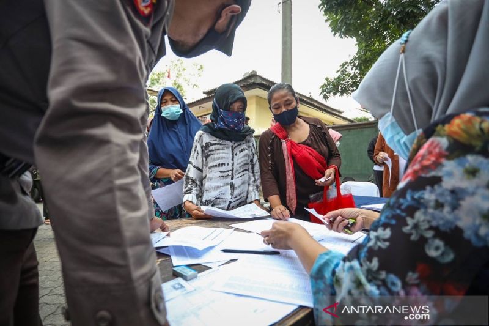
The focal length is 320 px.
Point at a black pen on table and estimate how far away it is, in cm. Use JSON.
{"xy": [250, 251], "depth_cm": 71.6}
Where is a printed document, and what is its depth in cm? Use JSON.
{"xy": [217, 251], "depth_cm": 72.1}
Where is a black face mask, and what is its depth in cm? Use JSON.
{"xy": [204, 42], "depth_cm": 70.8}
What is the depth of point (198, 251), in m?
0.718
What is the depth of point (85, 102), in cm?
35.6
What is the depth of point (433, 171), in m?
0.424
